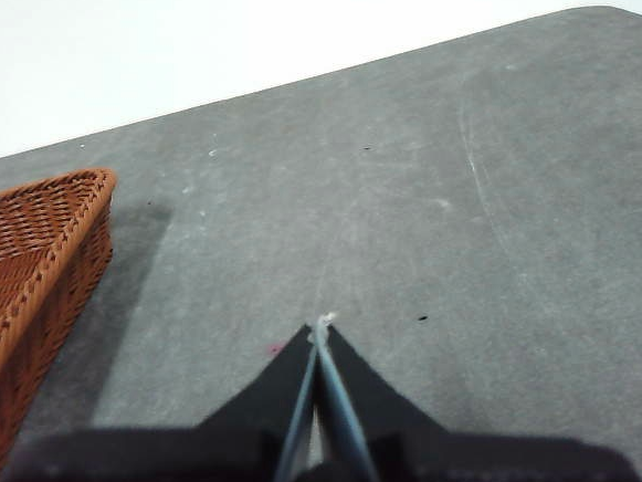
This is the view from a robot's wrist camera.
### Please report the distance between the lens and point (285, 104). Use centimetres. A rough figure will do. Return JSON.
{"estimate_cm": 64}

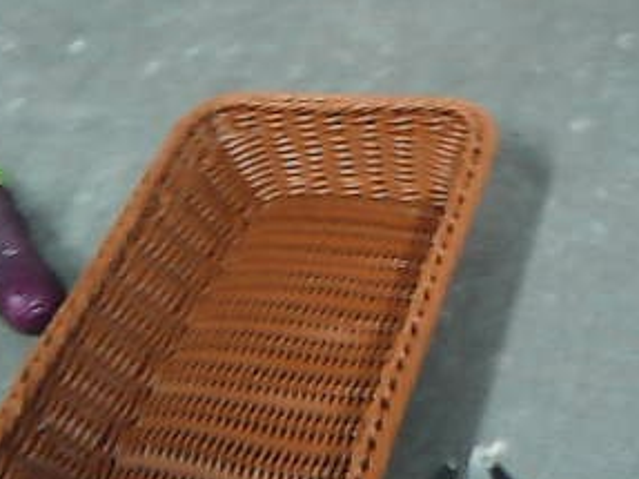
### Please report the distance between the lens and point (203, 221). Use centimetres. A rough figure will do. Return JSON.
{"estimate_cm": 59}

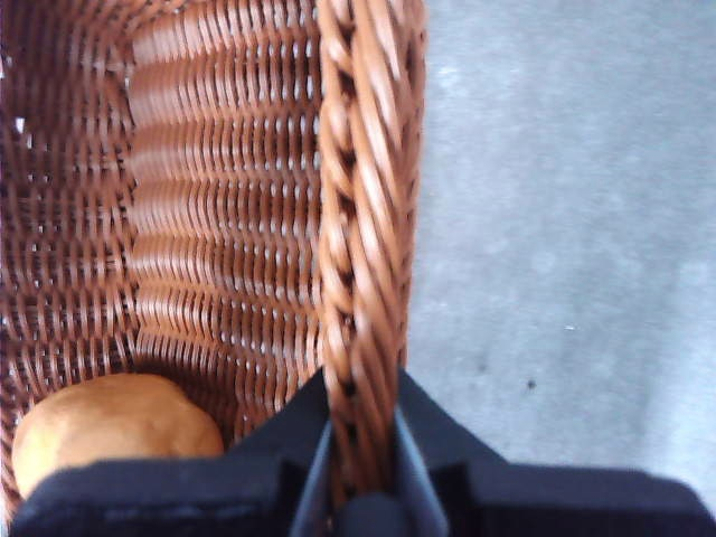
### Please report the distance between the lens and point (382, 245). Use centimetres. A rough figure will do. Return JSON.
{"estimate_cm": 9}

